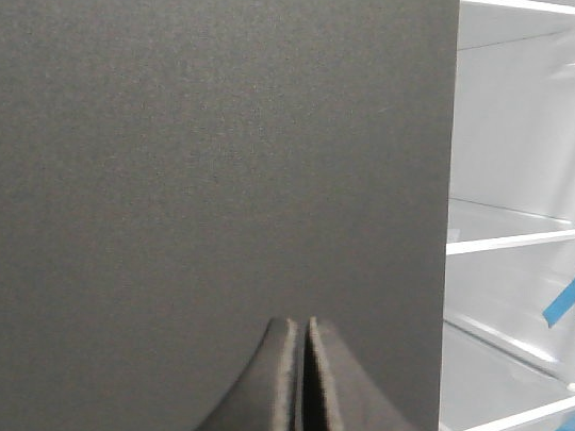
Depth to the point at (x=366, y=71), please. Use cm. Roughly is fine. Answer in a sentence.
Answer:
The point at (x=366, y=71) is at a depth of 36 cm.
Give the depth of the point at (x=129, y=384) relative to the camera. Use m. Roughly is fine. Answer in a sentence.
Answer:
In camera coordinates, the point at (x=129, y=384) has a depth of 0.33 m.
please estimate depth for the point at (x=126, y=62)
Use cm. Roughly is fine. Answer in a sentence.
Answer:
The point at (x=126, y=62) has a depth from the camera of 30 cm.
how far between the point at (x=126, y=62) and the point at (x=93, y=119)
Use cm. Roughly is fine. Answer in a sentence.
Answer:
The Euclidean distance from the point at (x=126, y=62) to the point at (x=93, y=119) measures 4 cm.
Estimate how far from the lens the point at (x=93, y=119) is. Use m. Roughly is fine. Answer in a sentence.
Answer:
The point at (x=93, y=119) has a depth from the camera of 0.29 m.
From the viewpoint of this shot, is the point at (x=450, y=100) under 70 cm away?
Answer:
Yes.
